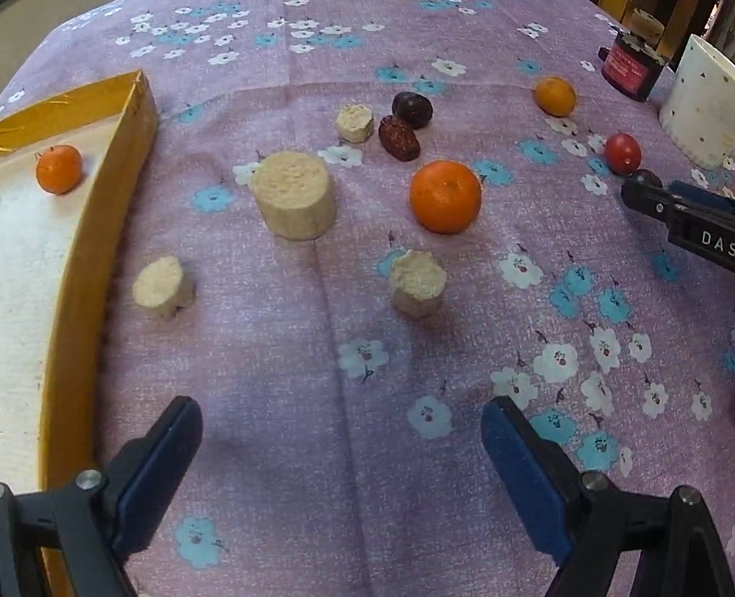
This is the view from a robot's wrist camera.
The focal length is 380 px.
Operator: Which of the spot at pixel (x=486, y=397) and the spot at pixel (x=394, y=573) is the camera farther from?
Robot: spot at pixel (x=486, y=397)
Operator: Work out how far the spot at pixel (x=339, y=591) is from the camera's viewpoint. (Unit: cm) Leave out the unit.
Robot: 11.6
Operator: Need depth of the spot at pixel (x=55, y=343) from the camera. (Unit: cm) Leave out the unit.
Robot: 11.2
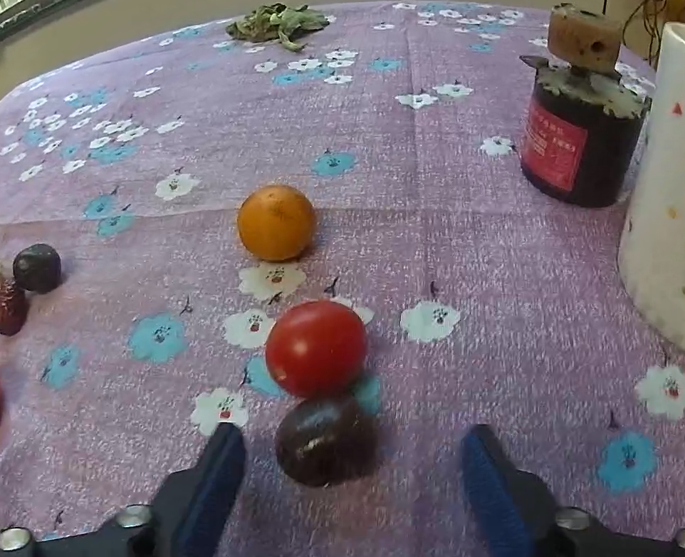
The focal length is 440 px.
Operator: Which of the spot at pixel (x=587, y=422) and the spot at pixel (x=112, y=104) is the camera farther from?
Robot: spot at pixel (x=112, y=104)
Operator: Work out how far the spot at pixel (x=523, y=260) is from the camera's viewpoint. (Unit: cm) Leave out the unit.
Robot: 16.9
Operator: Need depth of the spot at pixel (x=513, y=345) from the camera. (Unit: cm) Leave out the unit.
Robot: 14.2
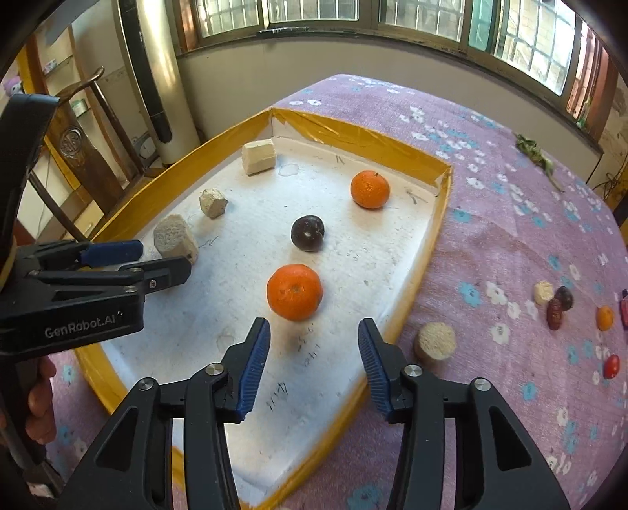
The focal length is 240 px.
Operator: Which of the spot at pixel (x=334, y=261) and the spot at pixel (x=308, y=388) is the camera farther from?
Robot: spot at pixel (x=334, y=261)
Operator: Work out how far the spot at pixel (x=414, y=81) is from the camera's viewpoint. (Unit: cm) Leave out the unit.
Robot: 82.8
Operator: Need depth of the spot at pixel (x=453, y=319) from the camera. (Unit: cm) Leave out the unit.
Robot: 15.5
